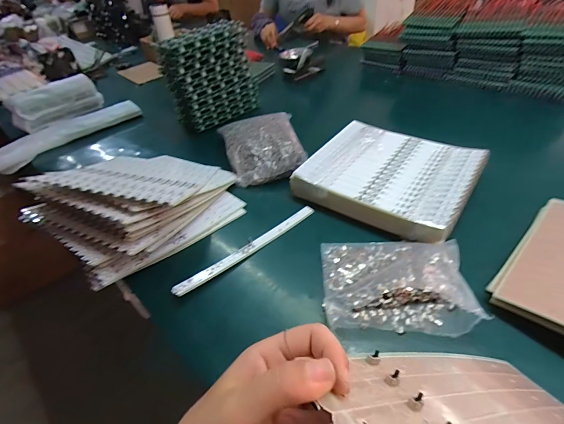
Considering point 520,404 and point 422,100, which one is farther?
point 422,100

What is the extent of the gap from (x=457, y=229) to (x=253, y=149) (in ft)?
2.887

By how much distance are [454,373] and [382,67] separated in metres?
1.137

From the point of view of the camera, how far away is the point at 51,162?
0.915 m

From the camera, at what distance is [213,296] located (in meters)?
0.504

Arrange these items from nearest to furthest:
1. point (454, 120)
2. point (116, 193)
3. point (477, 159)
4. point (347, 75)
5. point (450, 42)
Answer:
point (116, 193)
point (477, 159)
point (450, 42)
point (454, 120)
point (347, 75)

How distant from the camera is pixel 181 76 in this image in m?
0.802

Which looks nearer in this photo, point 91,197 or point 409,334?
point 409,334

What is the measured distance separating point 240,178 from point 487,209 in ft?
3.119

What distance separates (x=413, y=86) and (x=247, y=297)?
3.211ft

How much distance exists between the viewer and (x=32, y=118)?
96.3cm

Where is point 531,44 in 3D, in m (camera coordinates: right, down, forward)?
(0.666, -0.446, 0.847)

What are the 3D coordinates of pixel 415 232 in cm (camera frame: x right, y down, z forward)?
(21.5, 3.3, 51.2)

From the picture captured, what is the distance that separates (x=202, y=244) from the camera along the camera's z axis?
0.589 m

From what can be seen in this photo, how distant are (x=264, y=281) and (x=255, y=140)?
13.36 inches

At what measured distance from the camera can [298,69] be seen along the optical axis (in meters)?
1.139

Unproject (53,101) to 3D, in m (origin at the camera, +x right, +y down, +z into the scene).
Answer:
(-0.748, -0.362, 1.038)

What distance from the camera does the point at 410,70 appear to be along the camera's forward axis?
1.091 m

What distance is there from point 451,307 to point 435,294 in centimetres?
2.6

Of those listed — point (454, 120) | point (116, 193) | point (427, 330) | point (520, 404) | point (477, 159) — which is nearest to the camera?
point (520, 404)

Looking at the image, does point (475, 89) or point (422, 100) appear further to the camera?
point (422, 100)

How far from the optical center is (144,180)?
0.611 meters

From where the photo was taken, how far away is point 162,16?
129.4 centimetres
